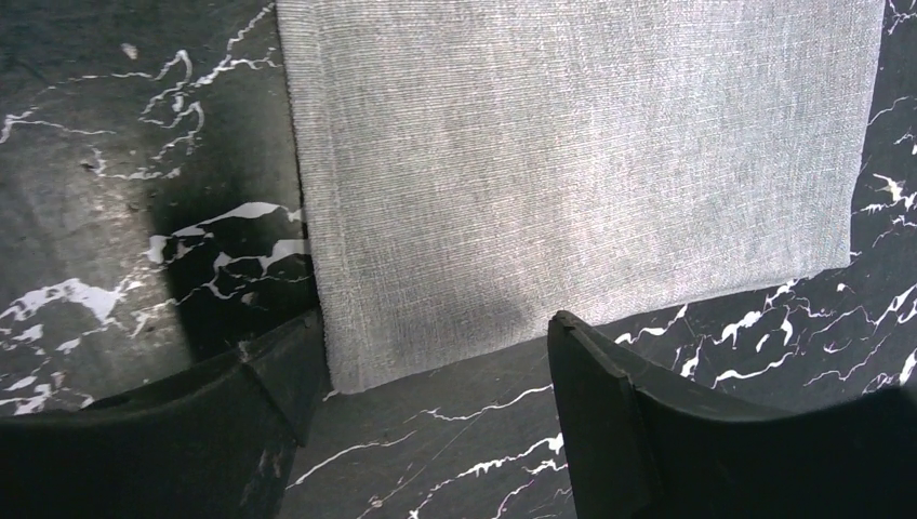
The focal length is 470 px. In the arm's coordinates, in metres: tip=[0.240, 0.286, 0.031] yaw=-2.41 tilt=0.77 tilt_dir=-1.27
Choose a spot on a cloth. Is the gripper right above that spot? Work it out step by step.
Cloth: at (577, 156)
Spot straight below the gripper: (419, 308)
Gap right in the image ≈ 0.062 m
Gap up in the image ≈ 0.052 m
Image right, in the arm's axes = (cos(yaw), sin(yaw)) = (cos(-2.41), sin(-2.41)) = (-0.744, -0.668)
Image up, in the arm's axes = (-sin(yaw), cos(yaw)) = (0.668, -0.744)
Move = gap right · image right + gap up · image up = 0.062 · (-0.744, -0.668) + 0.052 · (0.668, -0.744) = (-0.011, -0.080) m
New position = tip + move = (0.240, 0.286) + (-0.011, -0.080) = (0.229, 0.206) m
Distance to move = √((-0.011)² + (-0.080)²) = 0.081 m
Lined up (within 0.02 m)? 0.081 ≥ 0.02, so no
